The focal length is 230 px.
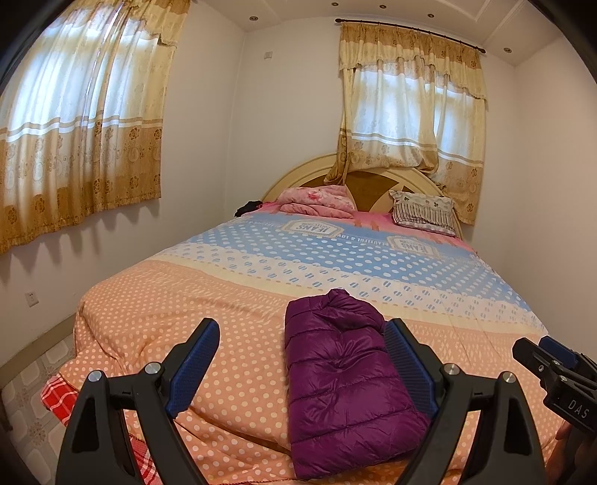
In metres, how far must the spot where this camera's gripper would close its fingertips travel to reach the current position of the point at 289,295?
0.499

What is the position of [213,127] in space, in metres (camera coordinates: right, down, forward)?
(-0.839, -1.256, 1.873)

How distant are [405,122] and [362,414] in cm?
206.8

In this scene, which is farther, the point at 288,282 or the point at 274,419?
the point at 288,282

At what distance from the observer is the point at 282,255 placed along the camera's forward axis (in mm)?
886

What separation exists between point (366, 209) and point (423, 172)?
2.057ft

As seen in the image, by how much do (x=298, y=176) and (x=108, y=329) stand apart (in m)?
1.969

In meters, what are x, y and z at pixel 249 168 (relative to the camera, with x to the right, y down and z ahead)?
(-0.517, -0.906, 2.215)

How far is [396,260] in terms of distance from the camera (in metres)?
0.949

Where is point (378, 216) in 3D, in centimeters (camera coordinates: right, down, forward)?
(62.7, -32.6, 176.9)

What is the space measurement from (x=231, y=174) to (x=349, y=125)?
1.307 meters

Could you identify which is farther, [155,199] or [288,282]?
[155,199]

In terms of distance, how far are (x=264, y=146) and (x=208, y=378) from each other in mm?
2198

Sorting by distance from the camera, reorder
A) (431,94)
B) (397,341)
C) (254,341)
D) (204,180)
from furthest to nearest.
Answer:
(204,180), (431,94), (254,341), (397,341)

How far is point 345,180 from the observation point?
1929 mm

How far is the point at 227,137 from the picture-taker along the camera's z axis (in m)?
2.118

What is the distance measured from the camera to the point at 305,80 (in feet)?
5.732

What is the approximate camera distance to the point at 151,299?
515 millimetres

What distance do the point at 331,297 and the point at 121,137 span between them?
1.564 meters

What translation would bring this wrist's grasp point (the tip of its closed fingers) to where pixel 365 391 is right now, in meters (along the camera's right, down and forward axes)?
(0.090, 0.150, 0.138)

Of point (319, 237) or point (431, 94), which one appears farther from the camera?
point (431, 94)

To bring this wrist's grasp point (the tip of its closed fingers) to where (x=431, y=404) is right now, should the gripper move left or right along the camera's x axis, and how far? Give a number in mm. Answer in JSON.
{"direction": "right", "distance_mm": 46}

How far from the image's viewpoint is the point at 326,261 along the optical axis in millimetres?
868

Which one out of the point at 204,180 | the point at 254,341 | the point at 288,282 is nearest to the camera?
the point at 254,341

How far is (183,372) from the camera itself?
7.1cm

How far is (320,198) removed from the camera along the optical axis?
1624 mm

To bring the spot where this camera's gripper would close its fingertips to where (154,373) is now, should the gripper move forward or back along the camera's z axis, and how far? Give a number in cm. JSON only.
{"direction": "back", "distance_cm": 6.6}
